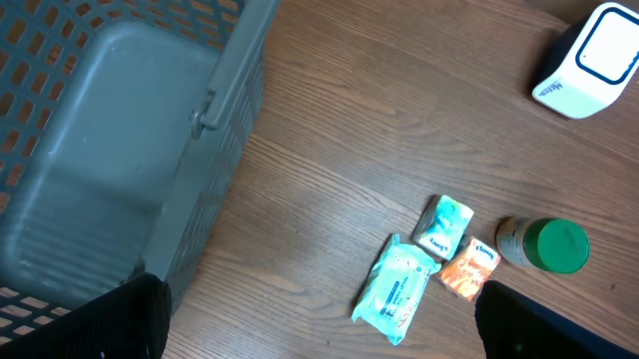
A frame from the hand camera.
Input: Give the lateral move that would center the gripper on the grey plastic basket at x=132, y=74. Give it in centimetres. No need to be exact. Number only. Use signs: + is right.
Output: -25
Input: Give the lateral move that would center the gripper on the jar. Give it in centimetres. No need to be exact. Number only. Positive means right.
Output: 27
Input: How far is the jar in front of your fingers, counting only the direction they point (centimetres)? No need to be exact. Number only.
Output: 24
